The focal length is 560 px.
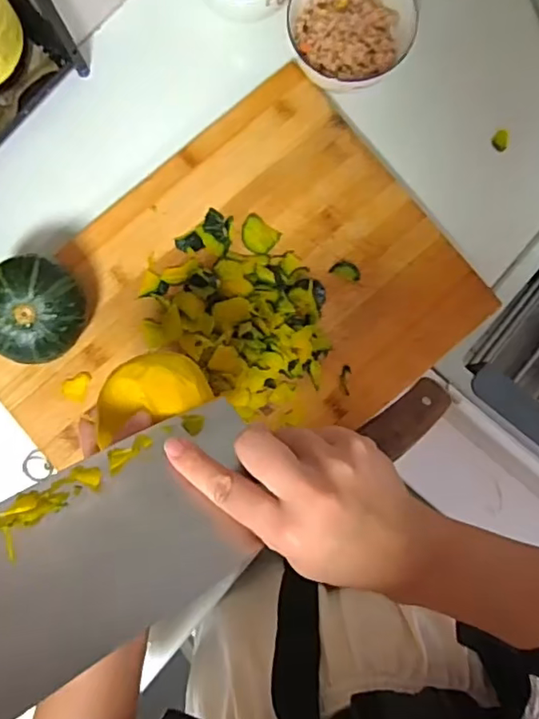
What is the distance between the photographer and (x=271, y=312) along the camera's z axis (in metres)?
0.50

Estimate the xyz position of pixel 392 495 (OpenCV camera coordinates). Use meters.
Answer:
(0.065, 0.072, 0.298)

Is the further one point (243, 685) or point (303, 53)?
point (303, 53)

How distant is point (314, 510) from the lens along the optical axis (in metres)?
0.27

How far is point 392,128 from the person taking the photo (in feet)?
1.97

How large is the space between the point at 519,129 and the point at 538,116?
2.0 cm

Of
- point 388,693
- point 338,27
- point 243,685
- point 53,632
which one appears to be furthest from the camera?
point 338,27

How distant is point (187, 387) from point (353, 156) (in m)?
0.31

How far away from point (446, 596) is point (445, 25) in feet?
1.79

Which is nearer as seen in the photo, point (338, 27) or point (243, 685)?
point (243, 685)

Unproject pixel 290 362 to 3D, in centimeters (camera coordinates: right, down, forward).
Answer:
(1.9, 0.3, 50.5)

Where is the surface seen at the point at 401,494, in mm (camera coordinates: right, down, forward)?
(71, 73, 303)

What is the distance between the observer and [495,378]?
0.55m

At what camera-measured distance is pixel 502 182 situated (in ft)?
1.86

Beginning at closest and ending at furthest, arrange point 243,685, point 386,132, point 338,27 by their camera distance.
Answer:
point 243,685 → point 338,27 → point 386,132

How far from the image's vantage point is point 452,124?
584 mm

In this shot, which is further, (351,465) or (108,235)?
(108,235)

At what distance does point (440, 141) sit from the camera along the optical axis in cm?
58.9

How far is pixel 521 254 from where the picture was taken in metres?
0.55

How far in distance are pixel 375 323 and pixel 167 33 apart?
14.79 inches

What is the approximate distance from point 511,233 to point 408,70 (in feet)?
0.66

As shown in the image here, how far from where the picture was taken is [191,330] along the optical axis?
1.655ft

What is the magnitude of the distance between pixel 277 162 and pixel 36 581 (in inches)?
16.39
